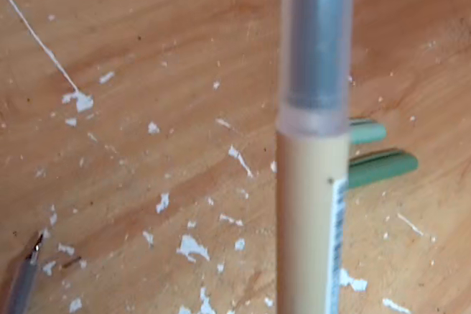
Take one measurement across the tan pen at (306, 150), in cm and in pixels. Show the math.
Actual size ≈ 1.2 cm
Endpoints: (277, 150), (348, 152)
Size in the image = √((348 - 277)² + (152 - 150)²) = 71 px
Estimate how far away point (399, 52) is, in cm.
38.5
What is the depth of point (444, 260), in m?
0.32
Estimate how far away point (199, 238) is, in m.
0.28
